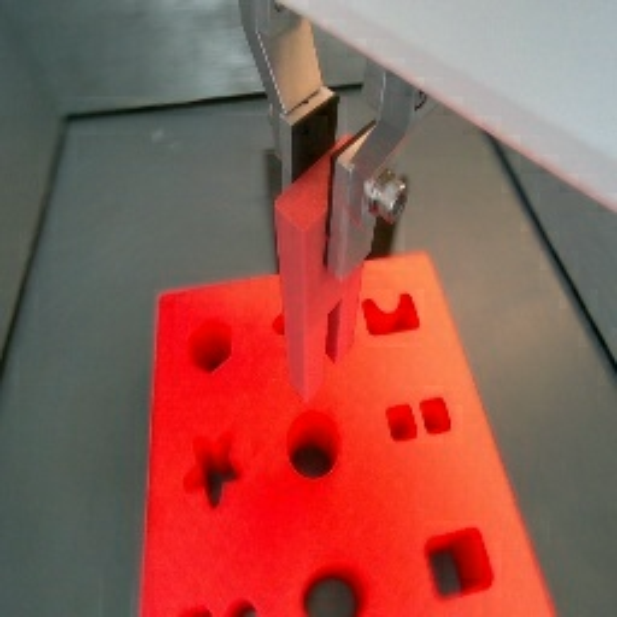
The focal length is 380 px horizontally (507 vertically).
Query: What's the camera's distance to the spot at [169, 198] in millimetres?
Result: 422 millimetres
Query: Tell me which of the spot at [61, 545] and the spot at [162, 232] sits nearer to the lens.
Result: The spot at [61, 545]
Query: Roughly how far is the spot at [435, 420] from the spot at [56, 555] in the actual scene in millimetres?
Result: 277 millimetres
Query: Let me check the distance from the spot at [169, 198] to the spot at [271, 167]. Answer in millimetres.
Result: 118 millimetres
